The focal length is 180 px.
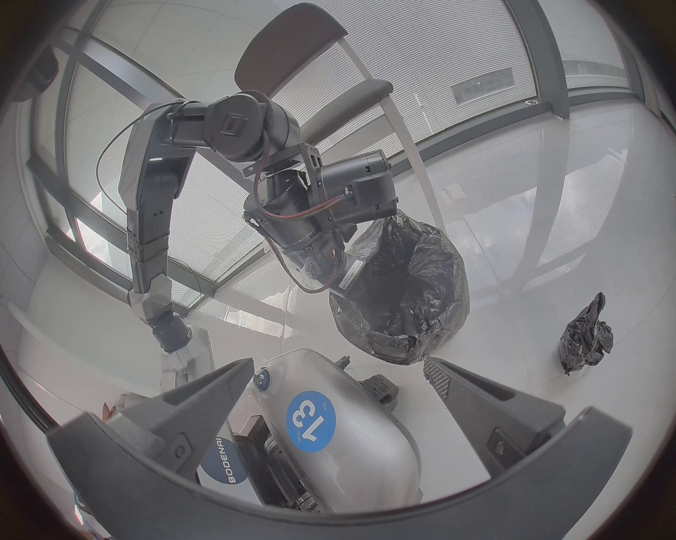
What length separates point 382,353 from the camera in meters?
0.23

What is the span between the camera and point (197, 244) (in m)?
1.17

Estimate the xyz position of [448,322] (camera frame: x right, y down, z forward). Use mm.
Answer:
(134, 62, 195)

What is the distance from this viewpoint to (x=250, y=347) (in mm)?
865

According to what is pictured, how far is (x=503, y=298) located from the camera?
33.3 centimetres

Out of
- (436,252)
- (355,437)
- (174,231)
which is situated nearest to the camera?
(355,437)

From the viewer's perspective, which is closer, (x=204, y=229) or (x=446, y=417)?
(x=446, y=417)

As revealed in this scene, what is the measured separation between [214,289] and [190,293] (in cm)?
45.7

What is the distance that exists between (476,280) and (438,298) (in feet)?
0.86

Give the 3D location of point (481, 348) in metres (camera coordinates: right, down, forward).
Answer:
(0.319, 0.172, 0.322)

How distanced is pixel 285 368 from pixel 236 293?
119.5 cm

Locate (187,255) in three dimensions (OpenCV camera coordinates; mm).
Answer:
(-1286, -132, 1275)

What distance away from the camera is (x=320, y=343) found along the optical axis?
0.61m

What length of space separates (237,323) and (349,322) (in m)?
1.08

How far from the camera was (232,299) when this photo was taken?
128.2 cm

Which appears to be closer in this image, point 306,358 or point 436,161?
point 306,358

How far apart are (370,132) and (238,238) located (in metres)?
1.14

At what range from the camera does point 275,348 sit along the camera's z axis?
74.6 centimetres

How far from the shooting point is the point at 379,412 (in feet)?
0.68

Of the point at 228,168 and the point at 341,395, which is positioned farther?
the point at 228,168

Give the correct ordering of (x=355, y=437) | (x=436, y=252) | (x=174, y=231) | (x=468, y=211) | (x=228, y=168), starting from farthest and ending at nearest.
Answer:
(x=174, y=231) → (x=228, y=168) → (x=468, y=211) → (x=436, y=252) → (x=355, y=437)

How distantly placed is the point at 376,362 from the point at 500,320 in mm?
331

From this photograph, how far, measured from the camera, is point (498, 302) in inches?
13.29
